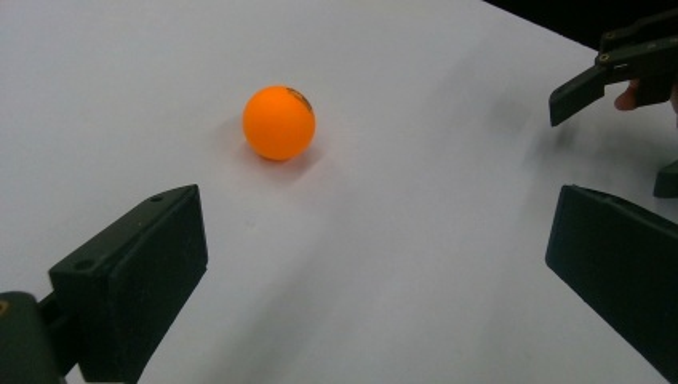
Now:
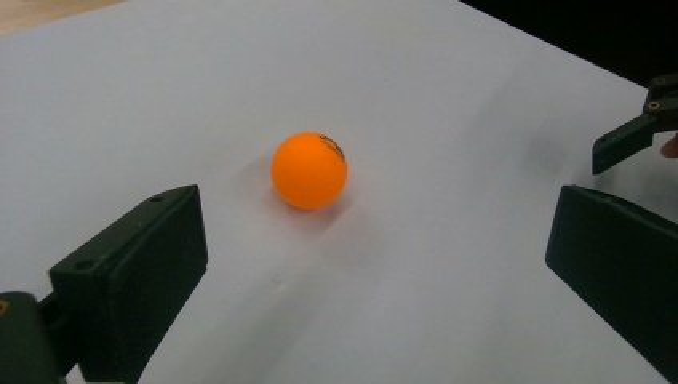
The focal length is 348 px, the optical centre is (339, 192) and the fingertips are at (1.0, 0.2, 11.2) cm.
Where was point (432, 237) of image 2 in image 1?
[400, 185]
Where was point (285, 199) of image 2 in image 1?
[257, 151]
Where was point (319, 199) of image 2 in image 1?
[289, 150]
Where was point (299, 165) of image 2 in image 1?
[268, 115]
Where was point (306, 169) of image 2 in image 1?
[275, 118]
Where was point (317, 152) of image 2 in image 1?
[285, 104]
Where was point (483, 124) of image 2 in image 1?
[450, 87]
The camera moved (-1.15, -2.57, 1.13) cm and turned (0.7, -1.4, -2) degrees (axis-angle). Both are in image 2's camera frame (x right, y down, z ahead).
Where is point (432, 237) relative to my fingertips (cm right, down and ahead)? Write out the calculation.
In image 1: (400, 185)
Lens distortion: small
With the camera's turn undone = (400, 185) rotated by (-0.7, 1.4, 2) degrees = (409, 192)
Disparity in y = 192 − 237 = -45 px
Pixels from centre = 192 − 192 = 0 px
Depth = (focal length × move down − pixels from centre × move ahead) / disparity = (348 × (-2.57) − 0 × 1.13) / (-45) = (-894.36 − 0) / (-45) = -894.36 / (-45) = 19.9 cm
Right of the camera = (x − centre x) × depth / focal length = (432 − 339) × 19.9 / 348 = 5.3 cm
Down from the camera = (y − centre y) × depth / focal length = (237 − 192) × 19.9 / 348 = 2.6 cm
Offset = (right, down, depth) − fingertips = (5.3, 2.6, 19.9) − (1.0, 0.2, 11.2) = (4.3, 2.4, 8.7) cm
Between the fingers? no
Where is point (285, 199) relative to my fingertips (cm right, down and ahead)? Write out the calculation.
In image 1: (257, 151)
Lens distortion: small
With the camera's turn undone = (257, 151) rotated by (-0.7, 1.4, 2) degrees = (267, 153)
Disparity in y = 153 − 199 = -46 px
Pixels from centre = 153 − 192 = -39 px
Depth = (focal length × move down − pixels from centre × move ahead) / disparity = (348 × (-2.57) − (-39) × 1.13) / (-46) = (-894.36 − (-44.07)) / (-46) = -850.29 / (-46) = 18.5 cm
Right of the camera = (x − centre x) × depth / focal length = (285 − 339) × 18.5 / 348 = -2.9 cm
Down from the camera = (y − centre y) × depth / focal length = (199 − 192) × 18.5 / 348 = 0.4 cm
Offset = (right, down, depth) − fingertips = (-2.9, 0.4, 18.5) − (1.0, 0.2, 11.2) = (-3.9, 0.2, 7.3) cm
Between the fingers? no
